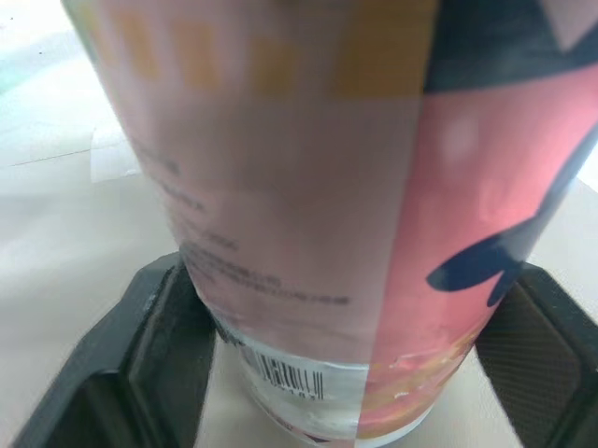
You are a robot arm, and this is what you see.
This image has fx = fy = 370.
please estimate depth for the surface at (406,354)
=> 0.057 meters.
Camera-to-surface at (233,330) range?
=> 0.064 meters.
How far from the camera would you say the surface at (244,301) is?
=> 0.055 meters.
Between the surface at (204,296) and the surface at (127,293), what's the distance?
=> 0.014 meters.
Tell me how far into the scene the surface at (204,296) sits, measured from the camera.
=> 0.065 meters.
Check whether the distance from the camera to the surface at (511,169) exceeds 0.065 meters. Reply YES or NO.
=> NO.
how far between the surface at (406,354) and the surface at (511,169)
=> 0.032 meters.
